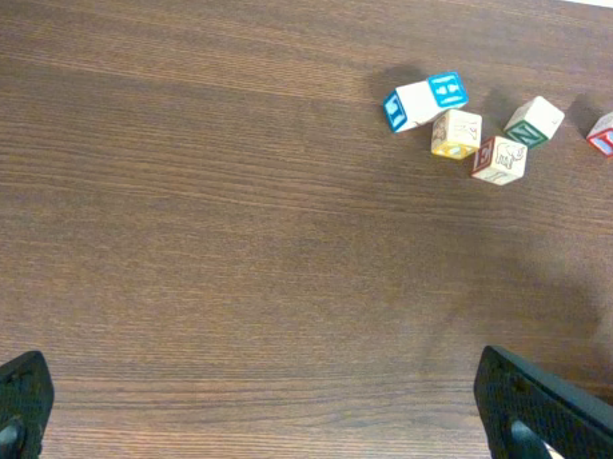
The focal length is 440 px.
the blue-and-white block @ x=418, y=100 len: 7.0 centimeters
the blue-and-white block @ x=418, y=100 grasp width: 3.4 centimeters
